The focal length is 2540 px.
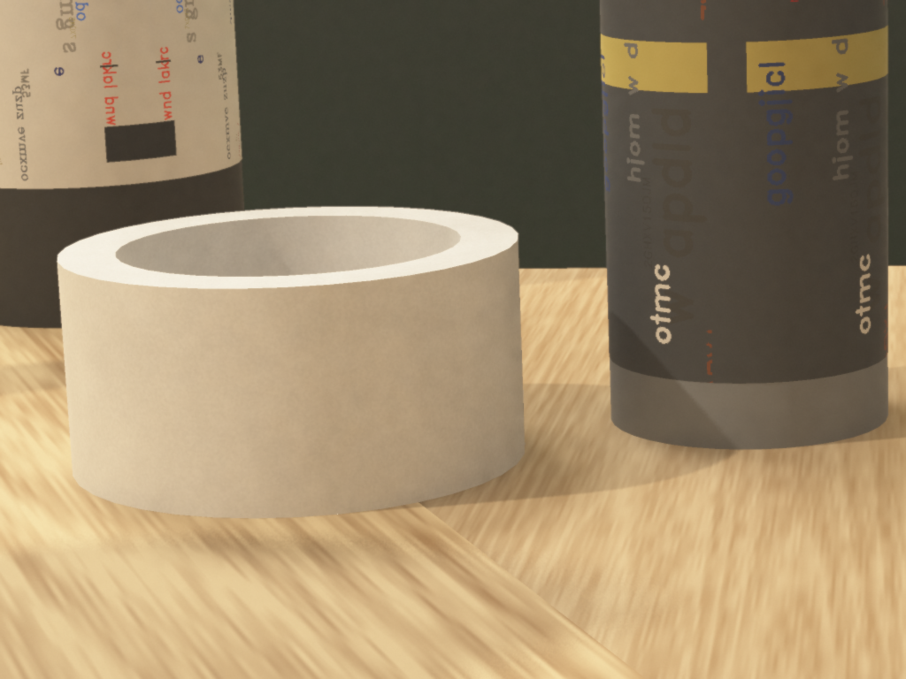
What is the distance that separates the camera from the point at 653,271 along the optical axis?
0.561 metres

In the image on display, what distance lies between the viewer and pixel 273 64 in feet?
3.494

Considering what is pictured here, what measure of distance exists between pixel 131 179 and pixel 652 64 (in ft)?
0.689

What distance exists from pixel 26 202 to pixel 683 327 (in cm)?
23.2

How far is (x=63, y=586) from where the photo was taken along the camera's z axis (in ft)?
1.573

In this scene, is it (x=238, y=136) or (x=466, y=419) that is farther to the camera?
(x=238, y=136)

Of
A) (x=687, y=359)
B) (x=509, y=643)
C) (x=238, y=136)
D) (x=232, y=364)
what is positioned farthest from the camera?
(x=238, y=136)

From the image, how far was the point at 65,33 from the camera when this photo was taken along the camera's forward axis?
0.700 metres

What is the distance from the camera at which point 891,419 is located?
1.906 ft

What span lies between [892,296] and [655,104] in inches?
7.44

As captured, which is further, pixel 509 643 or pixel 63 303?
pixel 63 303

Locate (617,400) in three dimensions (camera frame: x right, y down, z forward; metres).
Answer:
(0.038, 0.014, 0.582)

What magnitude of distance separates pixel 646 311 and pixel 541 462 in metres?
0.042

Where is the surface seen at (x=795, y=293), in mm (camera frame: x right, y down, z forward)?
(75, -10, 553)

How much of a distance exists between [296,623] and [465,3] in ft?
2.047

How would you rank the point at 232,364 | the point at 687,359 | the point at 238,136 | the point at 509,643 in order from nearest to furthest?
the point at 509,643, the point at 232,364, the point at 687,359, the point at 238,136

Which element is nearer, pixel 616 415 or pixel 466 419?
pixel 466 419

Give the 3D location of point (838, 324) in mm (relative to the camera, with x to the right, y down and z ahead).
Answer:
(85, -3, 558)

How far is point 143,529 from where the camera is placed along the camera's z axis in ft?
1.691

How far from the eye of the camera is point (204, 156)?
72.6 centimetres

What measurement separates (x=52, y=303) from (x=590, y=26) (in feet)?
1.257

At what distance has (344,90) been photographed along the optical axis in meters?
1.062

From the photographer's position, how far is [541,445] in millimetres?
570
